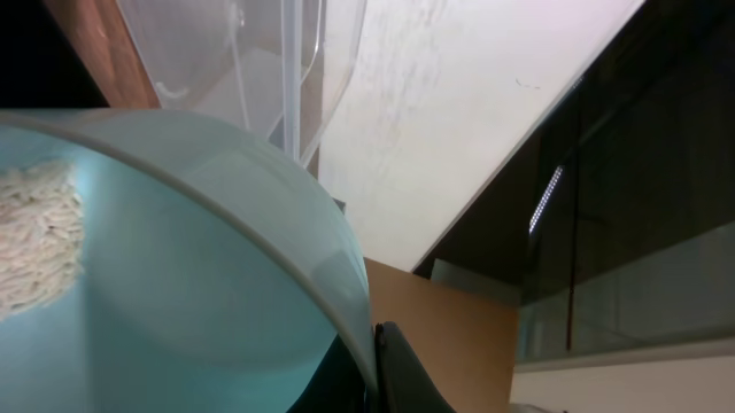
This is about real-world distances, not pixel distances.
The point at 384,295 lies at a distance from the point at 481,238 of about 0.4 m.
The point at 698,365 lies at a distance from the point at 710,249 of about 0.4 m.
The point at 487,374 lies at a distance from the point at 585,345 of about 1.2 m.
Along the camera's viewing axis, the point at 384,295 is 1.3 m out.
Seen from the camera, the point at 487,374 lies at a depth of 1.2 m.
Weighing the point at 585,345 against the point at 481,238 for camera distance, the nearer is the point at 481,238.
The nearer to the camera, of the point at 207,99 and the point at 698,365, is the point at 207,99.
The distance between the lens and the point at 710,249 is 1.4 m.
